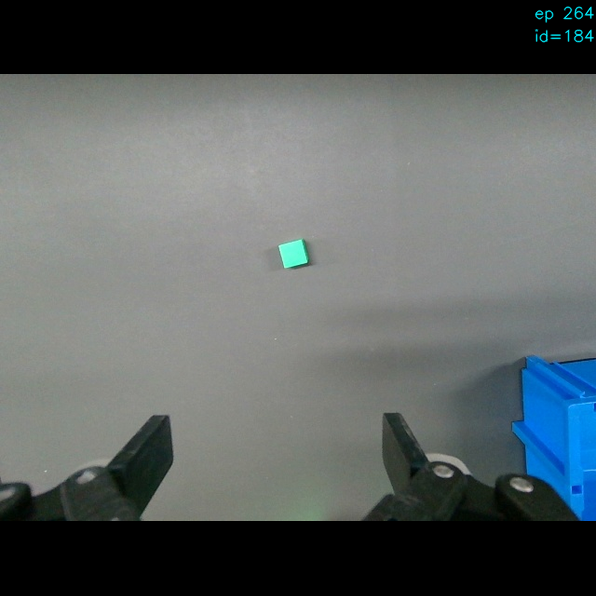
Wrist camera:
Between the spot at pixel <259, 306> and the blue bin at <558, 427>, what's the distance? 46.6cm
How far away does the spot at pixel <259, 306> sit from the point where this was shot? 59.2cm
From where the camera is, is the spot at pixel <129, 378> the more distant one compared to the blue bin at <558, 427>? Yes
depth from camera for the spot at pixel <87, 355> 63.2cm
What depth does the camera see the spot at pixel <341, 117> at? 52.1cm
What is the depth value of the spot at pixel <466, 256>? 55.4cm
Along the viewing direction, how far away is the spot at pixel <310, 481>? 66.1cm
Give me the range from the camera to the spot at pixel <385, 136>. 52.4cm
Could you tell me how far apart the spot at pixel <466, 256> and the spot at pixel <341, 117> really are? 28.0cm
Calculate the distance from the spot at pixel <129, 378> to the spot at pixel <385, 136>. 58.0cm
